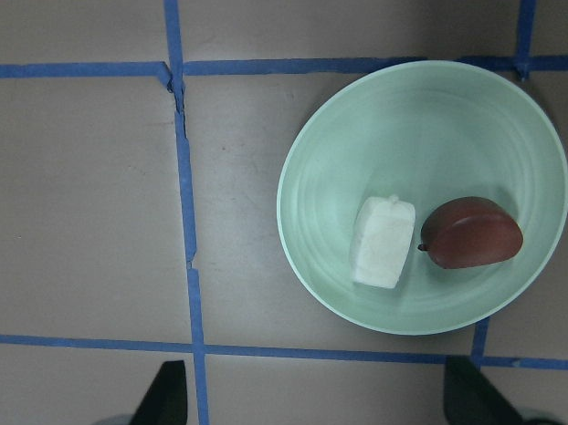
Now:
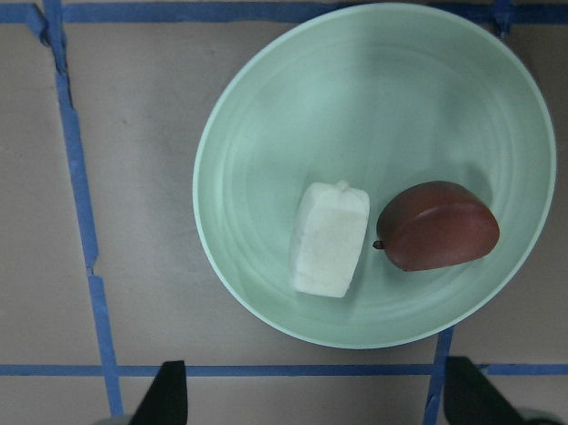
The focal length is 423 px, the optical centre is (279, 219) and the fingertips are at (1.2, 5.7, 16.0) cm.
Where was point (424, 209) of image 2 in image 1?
[459, 218]
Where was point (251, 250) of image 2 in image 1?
[318, 250]
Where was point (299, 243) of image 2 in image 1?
[359, 243]
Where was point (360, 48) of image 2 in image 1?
[407, 92]
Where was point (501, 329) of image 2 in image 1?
[531, 325]
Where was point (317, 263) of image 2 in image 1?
[373, 259]
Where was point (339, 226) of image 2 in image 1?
[391, 230]
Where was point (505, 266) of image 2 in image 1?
[530, 269]
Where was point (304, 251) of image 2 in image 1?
[363, 249]
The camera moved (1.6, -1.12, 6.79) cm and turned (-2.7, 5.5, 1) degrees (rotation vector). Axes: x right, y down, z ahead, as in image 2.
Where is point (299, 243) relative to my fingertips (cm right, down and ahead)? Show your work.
Match in image 1: (359, 243)
Lens distortion: small
Corrected for the turn = (359, 243) rotated by (2.7, -5.5, -1) degrees = (318, 222)
Parallax in y = 222 − 243 = -21 px
Pixels from centre = 222 − 219 = 3 px
Depth = (focal length × move down − pixels from centre × move ahead) ÷ parallax = (423 × (-1.12) − 3 × 6.79) ÷ (-21) = (-473.76 − 20.37) ÷ (-21) = -494.13 ÷ (-21) = 23.5 cm
Right of the camera = (x − centre x) × depth ÷ focal length = (299 − 279) × 23.5 ÷ 423 = 1.1 cm
Down from the camera = (y − centre y) × depth ÷ focal length = (243 − 219) × 23.5 ÷ 423 = 1.3 cm
Offset = (right, down, depth) − fingertips = (1.1, 1.3, 23.5) − (1.2, 5.7, 16.0) = (-0.1, -4.4, 7.5) cm
Between the fingers? no
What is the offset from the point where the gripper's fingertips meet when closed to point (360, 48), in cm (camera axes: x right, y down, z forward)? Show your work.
Match in image 1: (407, 92)
Lens distortion: small
Corrected for the turn = (407, 92) rotated by (2.7, -5.5, -1) degrees = (363, 71)
Parallax in y = 71 − 48 = 23 px
Pixels from centre = 71 − 219 = -148 px
Depth = (focal length × move down − pixels from centre × move ahead) ÷ parallax = (423 × (-1.12) − (-148) × 6.79) ÷ 23 = (-473.76 − (-1004.92)) ÷ 23 = 531.16 ÷ 23 = 23.1 cm
Right of the camera = (x − centre x) × depth ÷ focal length = (360 − 279) × 23.1 ÷ 423 = 4.4 cm
Down from the camera = (y − centre y) × depth ÷ focal length = (48 − 219) × 23.1 ÷ 423 = -9.3 cm
Offset = (right, down, depth) − fingertips = (4.4, -9.3, 23.1) − (1.2, 5.7, 16.0) = (3.2, -15.0, 7.1) cm
Between the fingers? no
